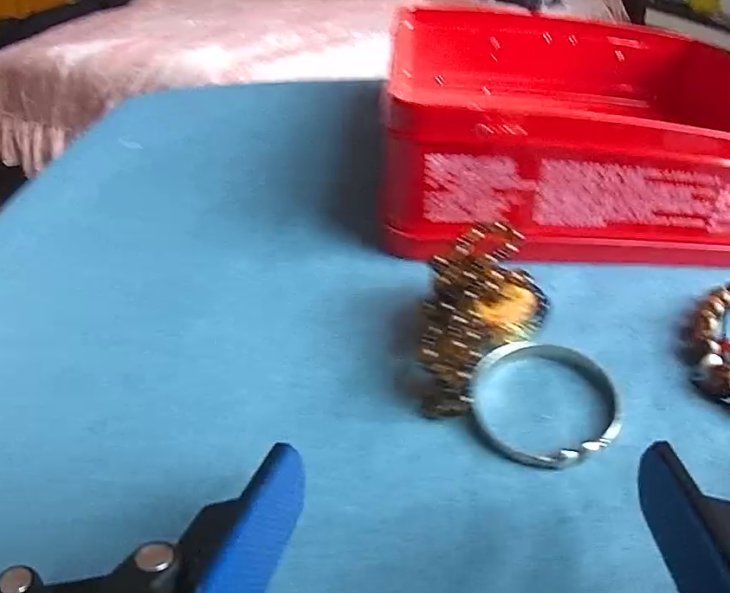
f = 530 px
Query: Give me the range from the camera to the point at (506, 179). (in cm) Format: JSON
Result: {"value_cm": 19.3}
Query: how far away is the point at (49, 314) from the point at (38, 342)
(in cm) Format: JSON
Result: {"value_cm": 1.8}
Query: Need the farther of the point at (38, 342) and the point at (286, 108) from the camera. Format: JSON
Result: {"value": "point at (286, 108)"}
